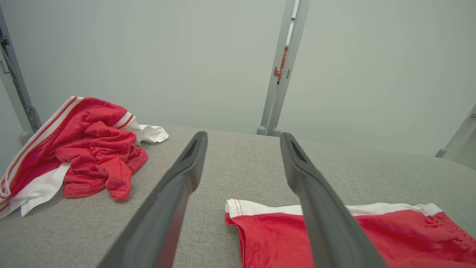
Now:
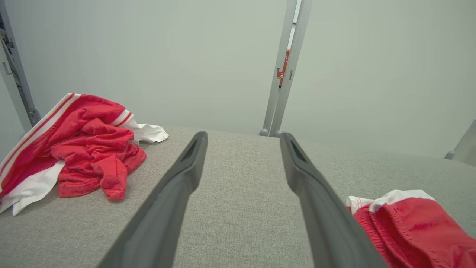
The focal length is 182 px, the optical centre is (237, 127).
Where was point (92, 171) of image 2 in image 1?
[96, 173]
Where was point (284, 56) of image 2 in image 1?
[282, 52]
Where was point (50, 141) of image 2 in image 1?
[54, 144]
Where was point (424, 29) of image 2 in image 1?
[420, 30]
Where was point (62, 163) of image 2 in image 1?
[67, 165]
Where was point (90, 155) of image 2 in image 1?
[95, 157]
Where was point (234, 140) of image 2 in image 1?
[233, 140]
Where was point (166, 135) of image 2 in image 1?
[167, 135]
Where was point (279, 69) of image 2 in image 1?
[277, 67]
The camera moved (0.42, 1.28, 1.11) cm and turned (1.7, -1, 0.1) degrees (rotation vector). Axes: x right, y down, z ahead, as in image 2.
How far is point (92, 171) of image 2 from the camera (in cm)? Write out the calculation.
Same point in image 1: (96, 173)
Lens distortion: small
With the camera's turn undone = (96, 173) rotated by (-1.7, 1, -0.1) degrees = (100, 178)
Shift in x = 100 - 92 = 8 px, too small to triangulate
Depth by eye ≈ 25.5 cm
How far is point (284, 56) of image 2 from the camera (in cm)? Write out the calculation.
Same point in image 1: (282, 52)
Lens distortion: small
With the camera's turn undone = (282, 52) rotated by (-1.7, 1, -0.1) degrees = (285, 58)
Shift in y = 58 - 56 = 2 px, too small to triangulate
Depth by eye ≈ 68.4 cm
